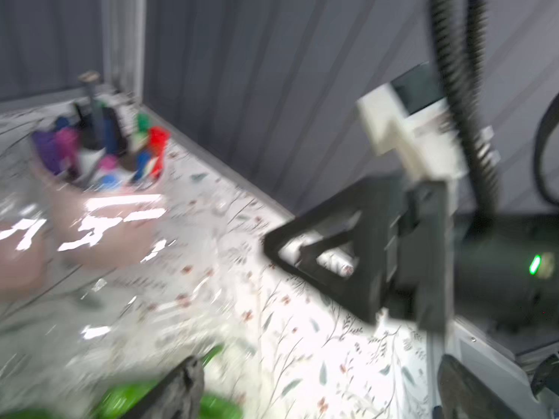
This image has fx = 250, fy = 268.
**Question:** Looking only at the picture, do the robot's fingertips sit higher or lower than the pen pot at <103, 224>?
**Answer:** lower

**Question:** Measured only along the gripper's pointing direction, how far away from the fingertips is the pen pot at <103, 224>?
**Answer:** 15.2 centimetres

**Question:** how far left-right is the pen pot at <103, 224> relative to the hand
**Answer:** 20.2 centimetres left

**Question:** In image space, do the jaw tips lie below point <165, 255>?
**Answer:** yes

